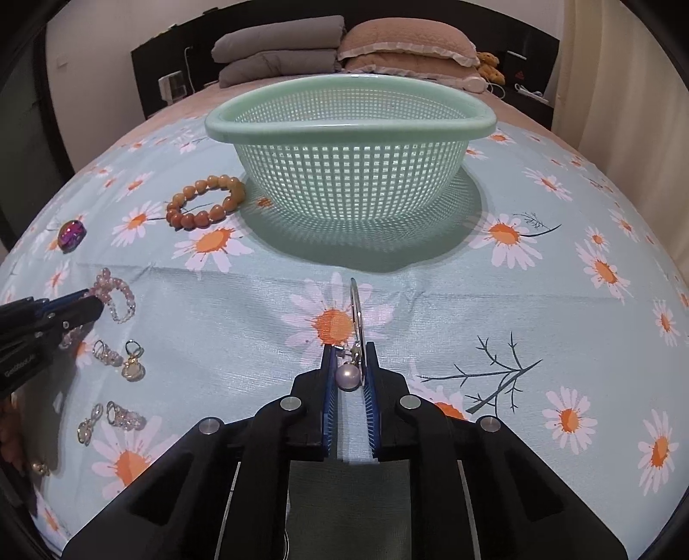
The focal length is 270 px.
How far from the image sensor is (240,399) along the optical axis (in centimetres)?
10.2

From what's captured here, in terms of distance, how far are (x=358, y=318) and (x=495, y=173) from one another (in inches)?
8.69

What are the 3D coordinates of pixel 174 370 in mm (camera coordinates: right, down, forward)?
(-84, 42, 108)

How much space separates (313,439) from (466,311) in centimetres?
10.0

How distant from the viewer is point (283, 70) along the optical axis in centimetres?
91.1

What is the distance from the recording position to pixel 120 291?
0.448ft

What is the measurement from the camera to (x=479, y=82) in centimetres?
68.1

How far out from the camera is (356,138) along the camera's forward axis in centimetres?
9.3

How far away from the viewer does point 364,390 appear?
10.4cm

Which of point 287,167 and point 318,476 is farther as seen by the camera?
point 287,167

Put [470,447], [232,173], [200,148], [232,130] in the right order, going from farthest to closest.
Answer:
[200,148] > [232,173] > [232,130] > [470,447]

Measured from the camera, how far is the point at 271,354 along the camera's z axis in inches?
4.57

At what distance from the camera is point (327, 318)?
12.8cm

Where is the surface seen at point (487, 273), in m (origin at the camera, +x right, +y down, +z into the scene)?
(0.085, -0.008, 0.140)

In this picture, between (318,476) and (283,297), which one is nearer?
(318,476)

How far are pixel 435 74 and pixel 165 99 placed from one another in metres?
1.557

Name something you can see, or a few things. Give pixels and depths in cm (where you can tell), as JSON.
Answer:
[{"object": "pearl hoop earring", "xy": [356, 319]}, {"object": "basket", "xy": [349, 172], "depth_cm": 11.8}]

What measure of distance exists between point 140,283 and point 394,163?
0.567ft
